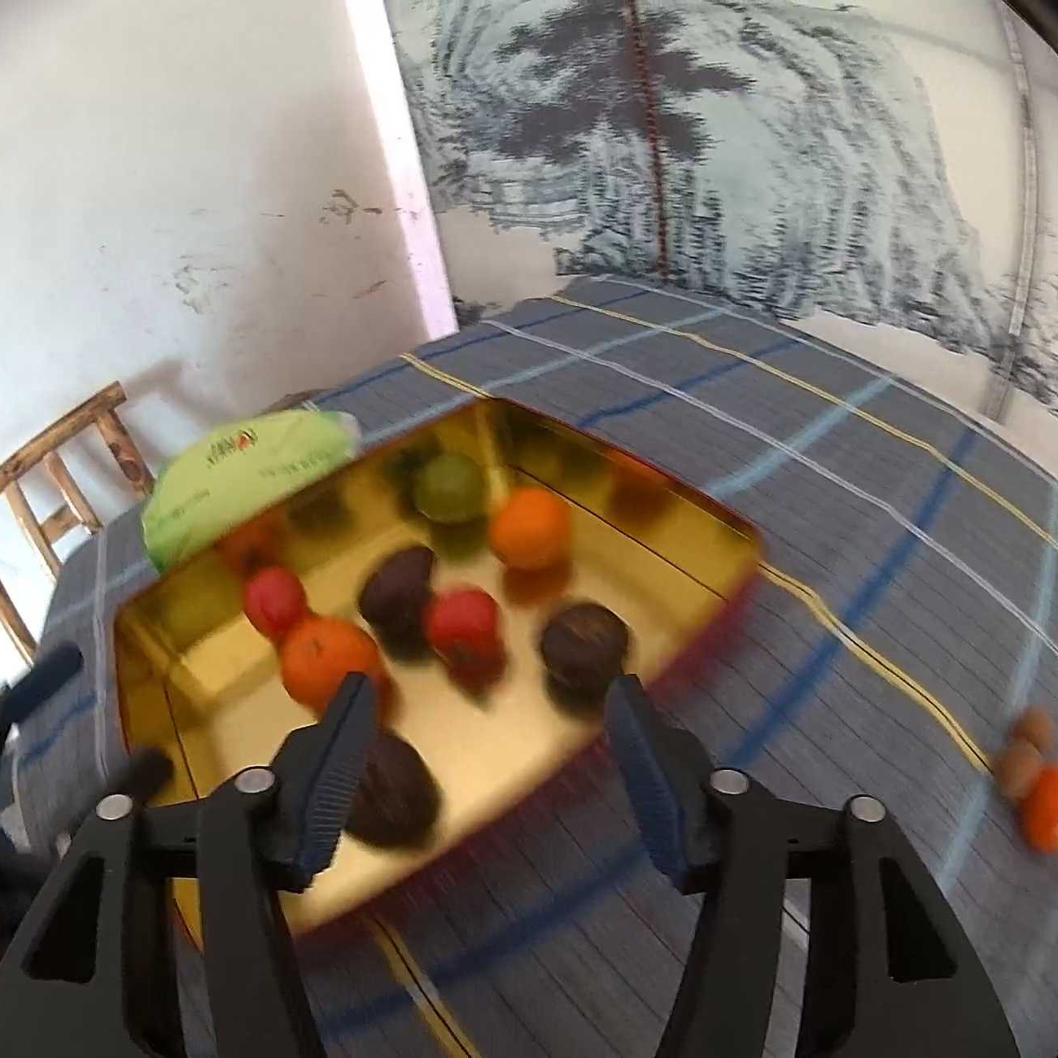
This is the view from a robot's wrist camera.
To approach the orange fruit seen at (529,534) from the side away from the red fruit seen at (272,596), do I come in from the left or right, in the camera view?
right
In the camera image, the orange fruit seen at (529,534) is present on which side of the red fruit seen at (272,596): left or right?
right
